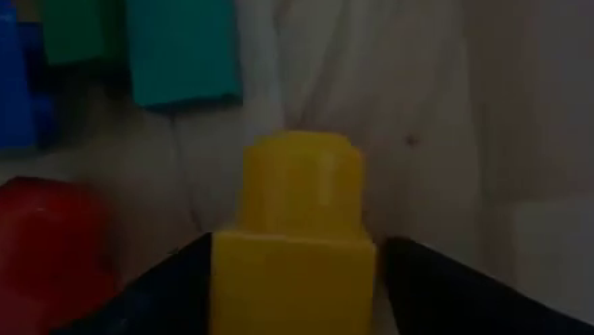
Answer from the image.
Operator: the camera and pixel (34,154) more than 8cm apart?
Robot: Yes.
